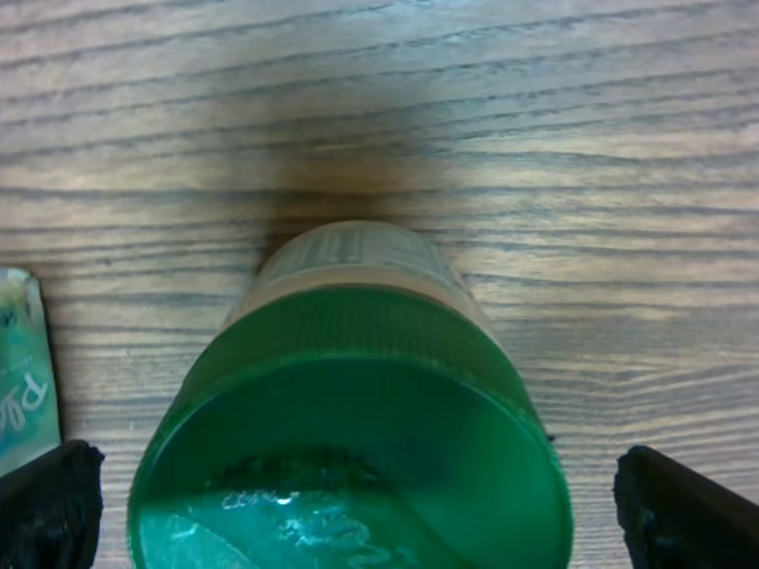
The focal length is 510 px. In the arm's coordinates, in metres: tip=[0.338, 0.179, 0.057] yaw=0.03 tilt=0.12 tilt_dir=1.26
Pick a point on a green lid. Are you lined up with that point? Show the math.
Green lid: at (350, 452)
Going straight down, the gripper lands at: (363, 332)
Offset right in the picture ~ -0.003 m
Offset up in the picture ~ 0.021 m (measured parallel to the ground, though from here the point appears below the landing spot)
Picture right, in the arm's axes = (cos(yaw), sin(yaw)) = (cos(0.03), sin(0.03)) = (1.000, 0.030)
Picture up, in the arm's axes = (-sin(yaw), cos(yaw)) = (-0.030, 1.000)
Move = offset right * picture right + offset up * picture up = -0.003 * (1.000, 0.030) + 0.021 * (-0.030, 1.000) = (-0.004, 0.021) m
Target = tip + move = (0.338, 0.179) + (-0.004, 0.021) = (0.334, 0.200) m
Distance to move = sqrt((-0.004)**2 + 0.021**2) = 0.021 m
Lined up (within 0.02 m)? 0.021 >= 0.02, so no
